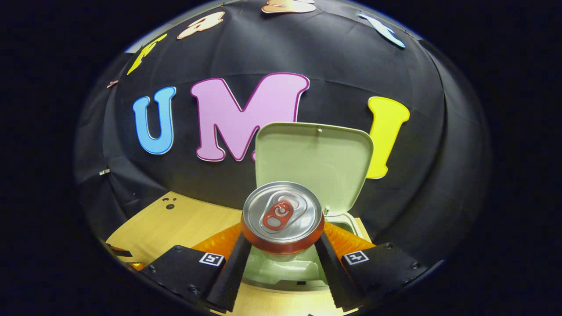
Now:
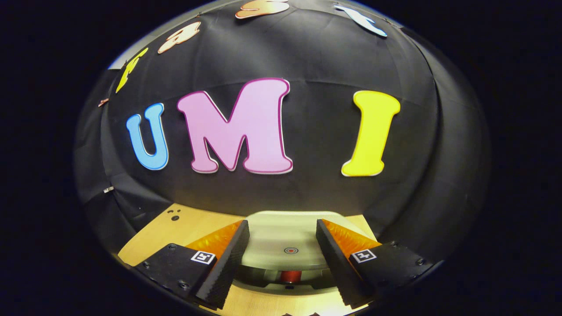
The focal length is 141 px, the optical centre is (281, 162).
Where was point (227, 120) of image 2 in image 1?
[242, 109]
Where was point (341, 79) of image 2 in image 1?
[358, 83]
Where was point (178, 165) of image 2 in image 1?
[181, 151]
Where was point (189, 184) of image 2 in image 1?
[190, 172]
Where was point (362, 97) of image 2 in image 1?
[376, 102]
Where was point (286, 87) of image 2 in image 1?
[306, 84]
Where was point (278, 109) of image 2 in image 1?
[295, 104]
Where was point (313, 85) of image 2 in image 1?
[331, 85]
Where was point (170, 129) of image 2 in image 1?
[179, 114]
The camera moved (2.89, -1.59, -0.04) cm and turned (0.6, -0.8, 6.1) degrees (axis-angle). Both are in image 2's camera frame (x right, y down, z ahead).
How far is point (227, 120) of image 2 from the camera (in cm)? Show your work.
Match in image 1: (242, 109)
Lens distortion: too large to triangulate
Depth by eye ≈ 35.2 cm
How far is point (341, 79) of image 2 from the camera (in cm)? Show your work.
Match in image 1: (358, 83)
Lens distortion: too large to triangulate
Depth by eye ≈ 27.5 cm
